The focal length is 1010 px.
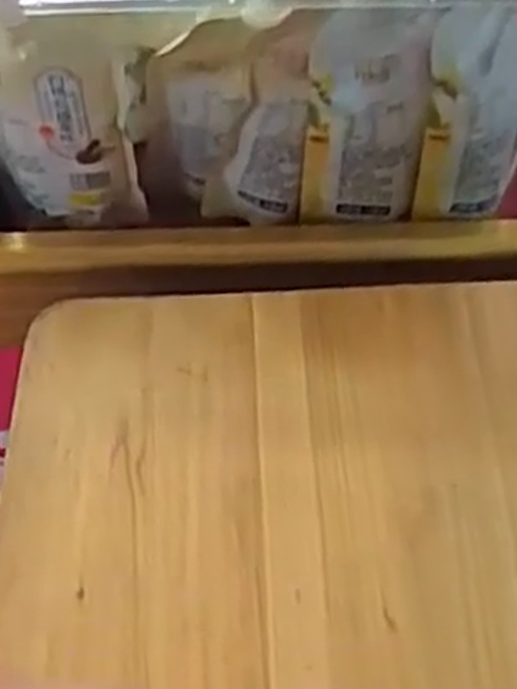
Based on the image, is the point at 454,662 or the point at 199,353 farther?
the point at 199,353

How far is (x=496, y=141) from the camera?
1.535 ft

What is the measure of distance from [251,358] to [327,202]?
101mm

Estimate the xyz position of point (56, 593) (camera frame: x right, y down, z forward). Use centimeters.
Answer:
(-7.3, 9.0, 36.3)

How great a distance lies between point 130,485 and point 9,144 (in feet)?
0.61

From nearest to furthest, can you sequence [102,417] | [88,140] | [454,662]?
[454,662]
[102,417]
[88,140]

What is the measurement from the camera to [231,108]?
472 mm

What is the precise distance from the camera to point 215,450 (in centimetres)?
40.4

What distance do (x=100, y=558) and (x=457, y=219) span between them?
241 mm

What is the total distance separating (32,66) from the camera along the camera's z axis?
0.45m

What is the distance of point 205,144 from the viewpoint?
0.49m

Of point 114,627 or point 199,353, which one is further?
point 199,353

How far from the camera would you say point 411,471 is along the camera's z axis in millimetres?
396

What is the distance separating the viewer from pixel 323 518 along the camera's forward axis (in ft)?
1.26

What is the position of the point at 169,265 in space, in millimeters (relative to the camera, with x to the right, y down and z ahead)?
(-44, -39, 490)

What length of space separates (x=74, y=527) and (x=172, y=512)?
0.04 meters

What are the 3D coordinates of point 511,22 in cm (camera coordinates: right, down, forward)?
(10.6, -13.6, 43.1)

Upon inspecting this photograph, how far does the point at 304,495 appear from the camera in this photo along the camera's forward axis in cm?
39.2

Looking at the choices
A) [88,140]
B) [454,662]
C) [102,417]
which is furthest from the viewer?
[88,140]

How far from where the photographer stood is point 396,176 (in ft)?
1.57

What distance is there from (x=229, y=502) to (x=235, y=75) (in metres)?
0.20

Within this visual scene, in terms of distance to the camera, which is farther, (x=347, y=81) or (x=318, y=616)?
(x=347, y=81)

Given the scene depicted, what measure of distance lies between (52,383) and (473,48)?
0.23 metres
